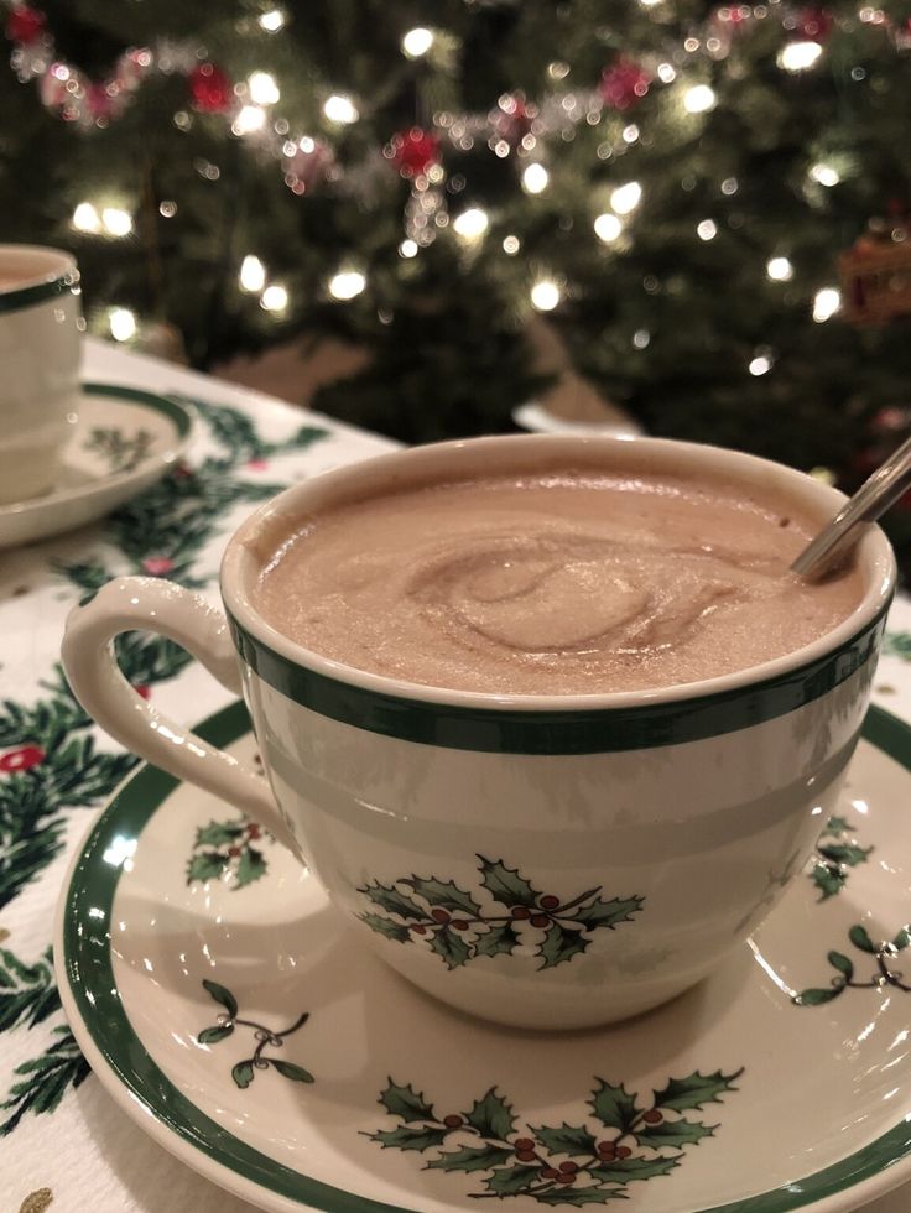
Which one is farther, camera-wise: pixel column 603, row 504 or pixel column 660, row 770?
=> Pixel column 603, row 504.
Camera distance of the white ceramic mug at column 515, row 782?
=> About 204 millimetres.
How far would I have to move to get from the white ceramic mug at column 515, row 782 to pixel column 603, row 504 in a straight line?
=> About 88 millimetres.
